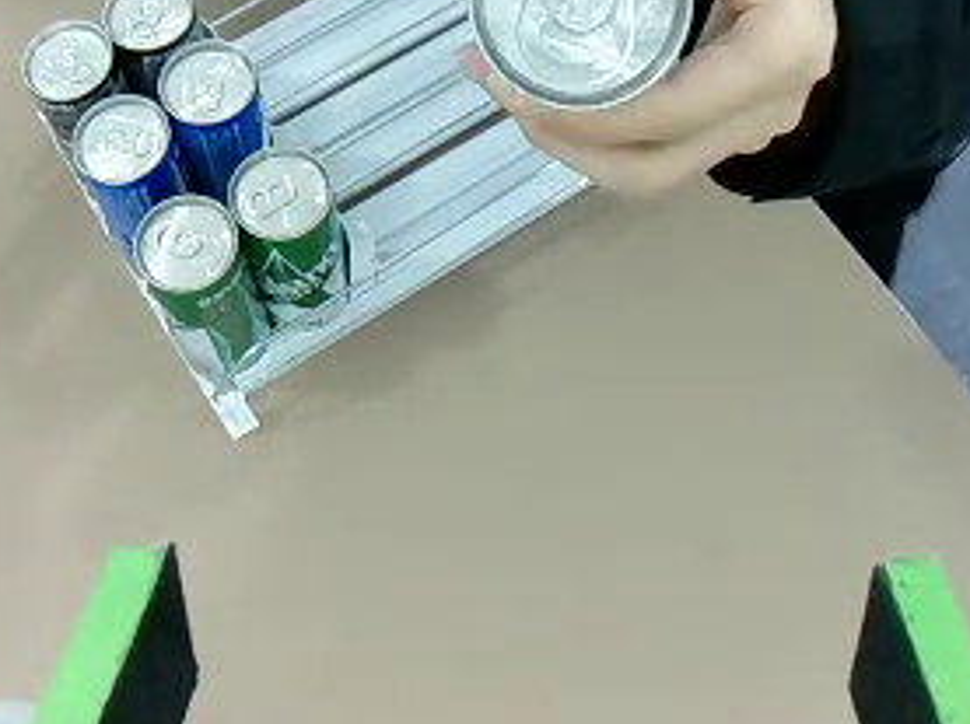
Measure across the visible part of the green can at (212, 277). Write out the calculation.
True span: about 4.5 cm
Edges: (162, 302), (243, 262)
Span in the image = sqrt((243 - 162)^2 + (302 - 262)^2) = 90 px
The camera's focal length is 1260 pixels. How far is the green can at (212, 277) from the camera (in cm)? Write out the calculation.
Distance from the camera = focal length * true span / span in the image = 1260 * 4.5 / 90 = 63.0 cm
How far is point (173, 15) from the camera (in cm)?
67.7
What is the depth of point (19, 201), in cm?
76.1
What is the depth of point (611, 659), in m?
0.659
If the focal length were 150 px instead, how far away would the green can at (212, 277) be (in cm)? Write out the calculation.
Distance from the camera = focal length * true span / span in the image = 150 * 4.5 / 90 = 7.5 cm
